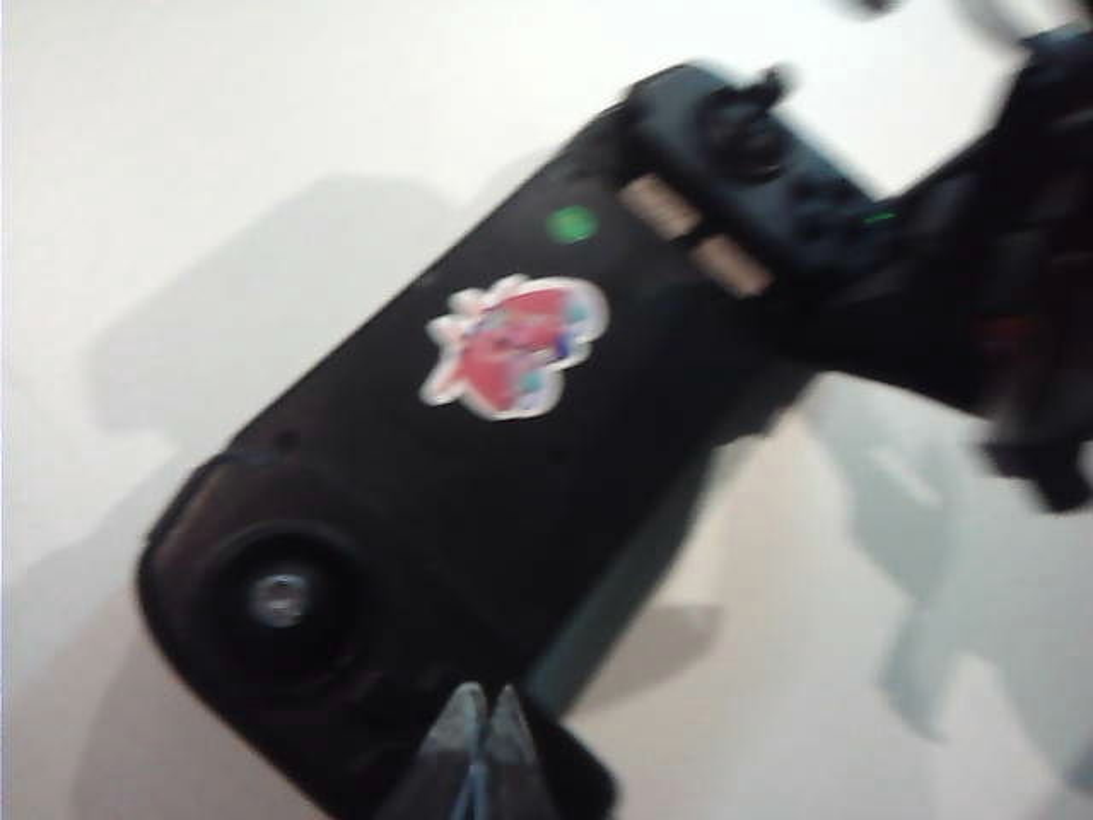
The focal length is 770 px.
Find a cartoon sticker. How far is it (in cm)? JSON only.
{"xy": [509, 337], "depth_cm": 19.0}
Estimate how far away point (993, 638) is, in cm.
25.3
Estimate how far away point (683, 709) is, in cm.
20.8
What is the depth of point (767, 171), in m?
0.219
